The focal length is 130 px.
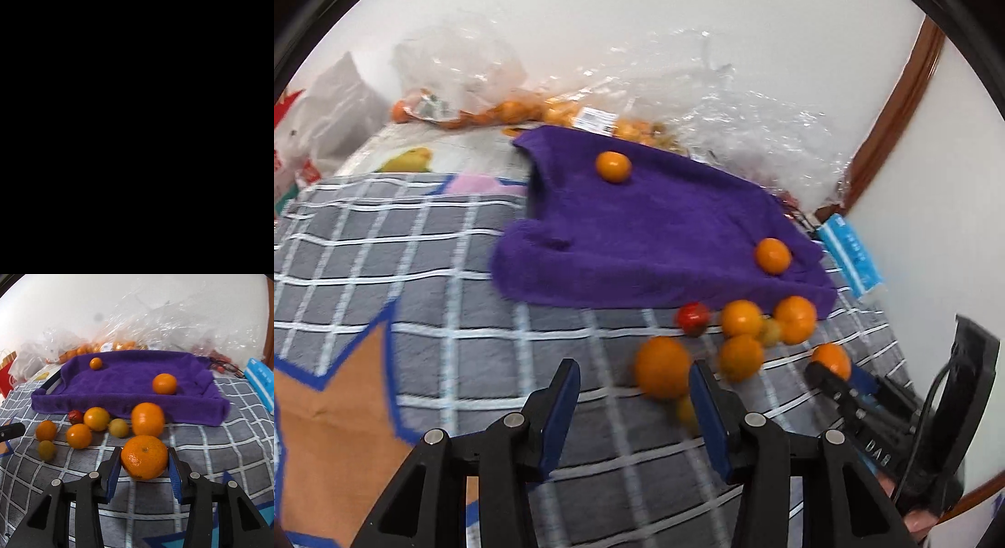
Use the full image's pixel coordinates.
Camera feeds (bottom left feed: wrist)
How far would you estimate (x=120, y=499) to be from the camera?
0.100m

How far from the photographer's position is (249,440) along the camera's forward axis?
12.5 cm

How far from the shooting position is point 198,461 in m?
0.126

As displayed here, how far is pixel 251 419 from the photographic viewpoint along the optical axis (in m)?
0.156

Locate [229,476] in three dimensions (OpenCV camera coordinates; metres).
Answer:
(0.102, 0.071, 0.103)

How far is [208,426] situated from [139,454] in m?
0.116

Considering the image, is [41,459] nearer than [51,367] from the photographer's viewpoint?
Yes

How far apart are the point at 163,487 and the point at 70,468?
10.7 cm

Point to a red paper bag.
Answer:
(5, 379)

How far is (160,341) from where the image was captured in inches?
13.01

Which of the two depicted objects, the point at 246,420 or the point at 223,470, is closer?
the point at 223,470

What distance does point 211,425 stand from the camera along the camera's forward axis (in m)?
0.158

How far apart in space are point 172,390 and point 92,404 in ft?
0.398

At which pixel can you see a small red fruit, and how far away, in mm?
[76,416], 174 mm

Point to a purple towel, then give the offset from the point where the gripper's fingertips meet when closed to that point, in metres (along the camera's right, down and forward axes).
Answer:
[121,385], offset (-0.039, -0.092, 0.115)

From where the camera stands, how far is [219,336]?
13.45 inches

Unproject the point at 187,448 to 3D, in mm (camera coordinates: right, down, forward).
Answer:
(59, 44, 139)

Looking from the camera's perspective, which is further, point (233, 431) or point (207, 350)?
point (207, 350)

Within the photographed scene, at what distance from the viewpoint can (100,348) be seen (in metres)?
0.411

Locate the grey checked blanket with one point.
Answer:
(226, 463)

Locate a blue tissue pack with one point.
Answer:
[268,387]

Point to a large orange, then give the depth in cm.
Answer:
(144, 457), 9.5 cm

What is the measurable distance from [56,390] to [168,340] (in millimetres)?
315
